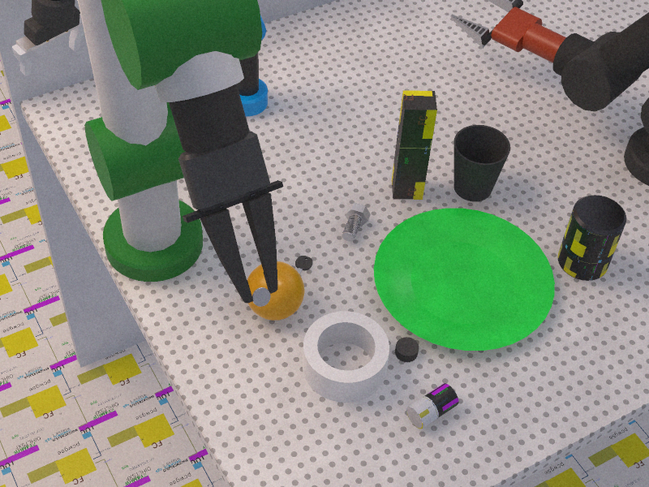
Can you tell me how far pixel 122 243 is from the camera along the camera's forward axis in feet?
4.83

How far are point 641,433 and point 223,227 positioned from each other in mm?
1524

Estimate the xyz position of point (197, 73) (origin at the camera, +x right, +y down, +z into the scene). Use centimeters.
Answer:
(-11.4, -15.3, 93.6)

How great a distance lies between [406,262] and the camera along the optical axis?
150.7 cm

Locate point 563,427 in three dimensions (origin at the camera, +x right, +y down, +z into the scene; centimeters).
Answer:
(30.9, 23.8, 135.0)

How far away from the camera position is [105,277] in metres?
2.12

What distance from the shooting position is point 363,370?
133.7cm

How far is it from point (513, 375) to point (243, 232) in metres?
0.44

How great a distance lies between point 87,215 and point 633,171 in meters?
0.85

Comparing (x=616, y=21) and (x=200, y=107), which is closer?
(x=200, y=107)

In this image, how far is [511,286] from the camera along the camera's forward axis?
1.49 metres

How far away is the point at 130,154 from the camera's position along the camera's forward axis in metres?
1.31

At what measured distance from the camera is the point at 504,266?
1.51m

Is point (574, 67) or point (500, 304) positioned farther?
point (574, 67)

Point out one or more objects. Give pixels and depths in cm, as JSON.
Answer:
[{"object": "bolt", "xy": [354, 220], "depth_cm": 153.2}, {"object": "cap", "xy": [406, 349], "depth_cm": 140.1}]

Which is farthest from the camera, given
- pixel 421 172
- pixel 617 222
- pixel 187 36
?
pixel 421 172

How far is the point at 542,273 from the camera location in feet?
4.90

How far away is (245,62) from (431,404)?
0.63 metres
